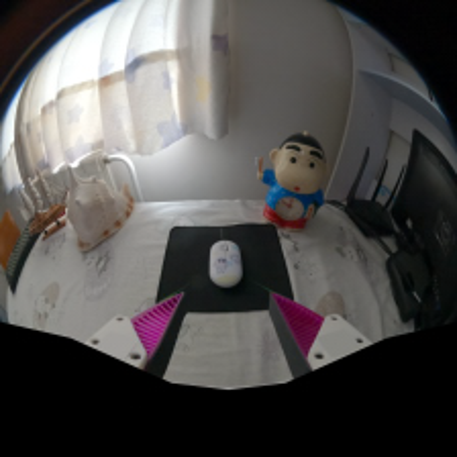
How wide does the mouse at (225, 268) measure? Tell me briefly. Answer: I'd say 56 millimetres.
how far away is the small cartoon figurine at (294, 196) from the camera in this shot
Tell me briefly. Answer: 351 millimetres.
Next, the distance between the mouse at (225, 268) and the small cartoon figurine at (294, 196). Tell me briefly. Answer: Straight line: 202 millimetres.
